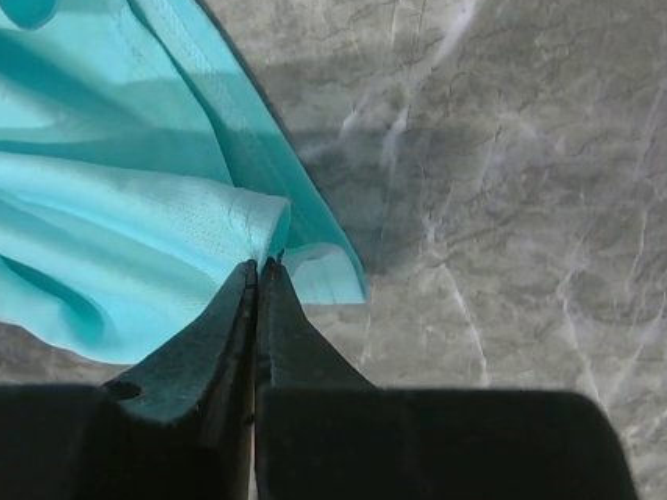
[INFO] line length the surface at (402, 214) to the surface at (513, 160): 42mm
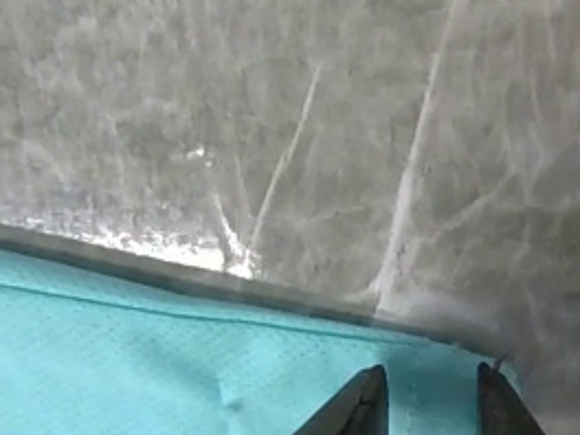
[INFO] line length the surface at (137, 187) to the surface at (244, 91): 26mm
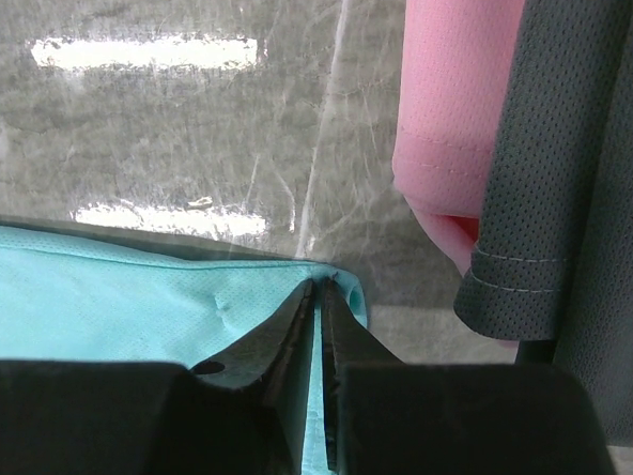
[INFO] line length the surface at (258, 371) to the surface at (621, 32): 85mm
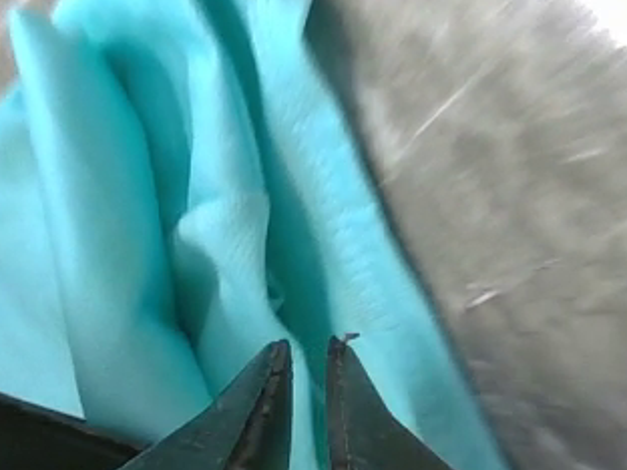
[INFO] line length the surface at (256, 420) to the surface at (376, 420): 18mm
